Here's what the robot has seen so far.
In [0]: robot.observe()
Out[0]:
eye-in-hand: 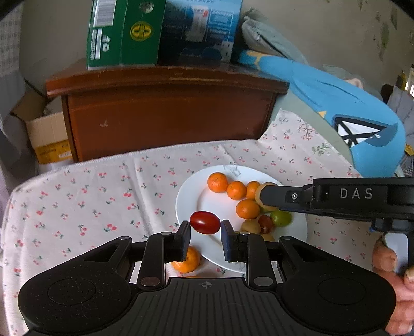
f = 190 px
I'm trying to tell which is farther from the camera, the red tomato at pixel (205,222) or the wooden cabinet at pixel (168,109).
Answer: wooden cabinet
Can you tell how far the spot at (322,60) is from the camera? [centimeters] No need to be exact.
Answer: 79
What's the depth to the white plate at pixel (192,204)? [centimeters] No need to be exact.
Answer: 27
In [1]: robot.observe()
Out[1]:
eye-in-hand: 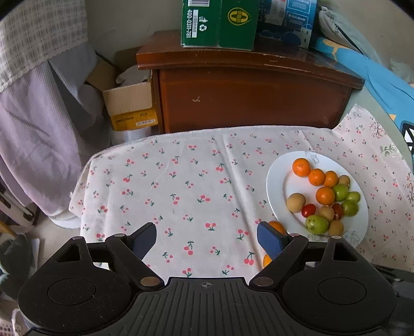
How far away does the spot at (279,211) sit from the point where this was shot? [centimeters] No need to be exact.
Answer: 25
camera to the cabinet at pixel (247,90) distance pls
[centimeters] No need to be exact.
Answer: 32
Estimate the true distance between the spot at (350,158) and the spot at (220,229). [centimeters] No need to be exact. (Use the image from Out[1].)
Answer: 35
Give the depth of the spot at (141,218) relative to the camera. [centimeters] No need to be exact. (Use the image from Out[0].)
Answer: 25
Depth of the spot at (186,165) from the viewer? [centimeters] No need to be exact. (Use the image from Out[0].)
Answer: 35
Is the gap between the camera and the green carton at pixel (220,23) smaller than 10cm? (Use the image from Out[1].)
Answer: no
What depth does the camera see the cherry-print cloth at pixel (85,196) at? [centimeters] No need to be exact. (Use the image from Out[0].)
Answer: 25
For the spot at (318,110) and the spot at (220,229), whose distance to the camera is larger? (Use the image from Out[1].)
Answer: spot at (318,110)
